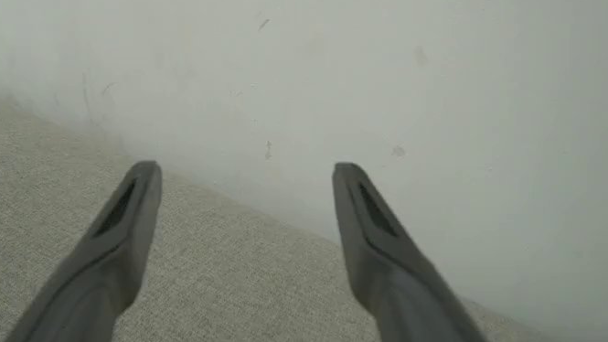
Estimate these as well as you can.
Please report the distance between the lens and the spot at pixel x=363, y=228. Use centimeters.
I'd say 8.8 centimeters.
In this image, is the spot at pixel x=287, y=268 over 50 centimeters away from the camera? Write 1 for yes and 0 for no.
0
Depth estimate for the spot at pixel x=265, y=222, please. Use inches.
Roughly 13.6 inches.
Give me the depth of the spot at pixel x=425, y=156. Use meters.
About 0.404 meters from the camera.
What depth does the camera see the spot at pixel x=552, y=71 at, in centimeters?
The depth is 34.2 centimeters.
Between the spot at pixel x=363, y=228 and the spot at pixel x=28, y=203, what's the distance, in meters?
Around 0.280 meters.
